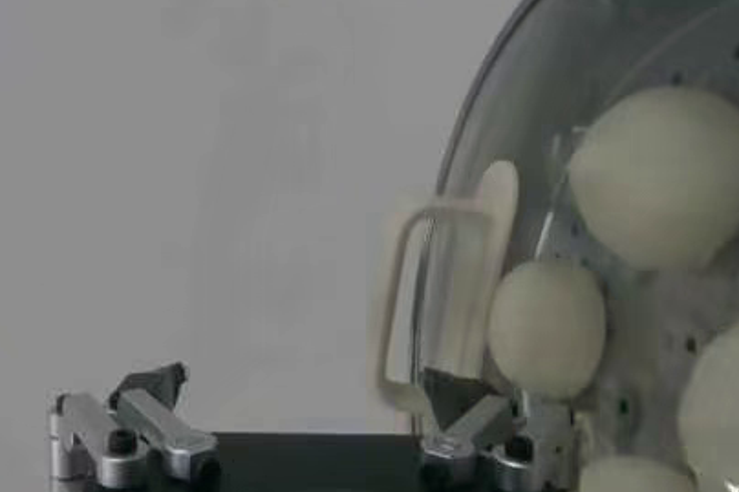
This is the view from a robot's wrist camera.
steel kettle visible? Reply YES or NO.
NO
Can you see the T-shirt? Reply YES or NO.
NO
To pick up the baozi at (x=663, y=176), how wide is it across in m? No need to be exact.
~0.07 meters
